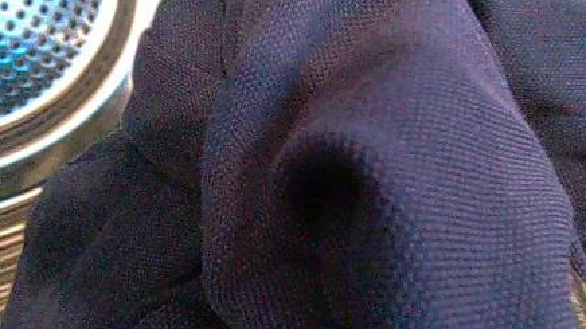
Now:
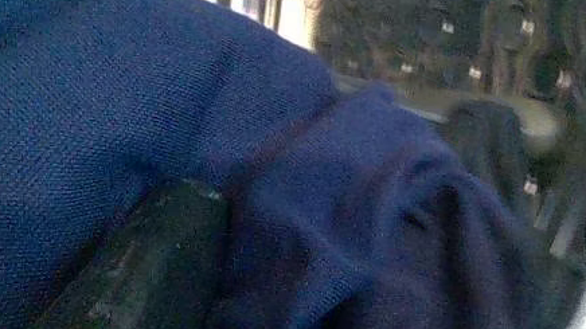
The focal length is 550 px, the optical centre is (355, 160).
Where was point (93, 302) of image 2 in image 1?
on the gripper
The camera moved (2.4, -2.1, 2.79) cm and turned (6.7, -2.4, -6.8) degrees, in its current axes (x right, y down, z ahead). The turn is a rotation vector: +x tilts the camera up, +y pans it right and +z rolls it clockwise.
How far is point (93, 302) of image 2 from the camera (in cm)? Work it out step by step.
Same point in image 1: it moves with the camera, so can't triangulate
Estimated depth ≈ 6.2 cm
